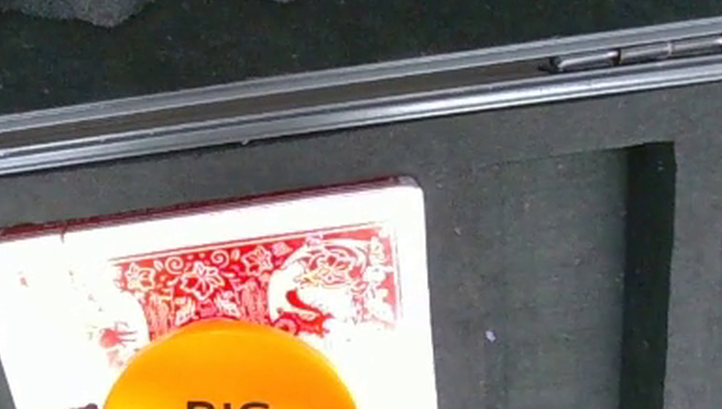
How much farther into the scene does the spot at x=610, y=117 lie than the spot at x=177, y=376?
With the spot at x=177, y=376 set to zero depth, the spot at x=610, y=117 sits at 31 mm.
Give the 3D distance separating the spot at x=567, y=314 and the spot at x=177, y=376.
The spot at x=567, y=314 and the spot at x=177, y=376 sit about 107 mm from each other.
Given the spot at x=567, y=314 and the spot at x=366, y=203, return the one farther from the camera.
Seen from the camera, of the spot at x=567, y=314 and the spot at x=366, y=203 the further one is the spot at x=567, y=314.
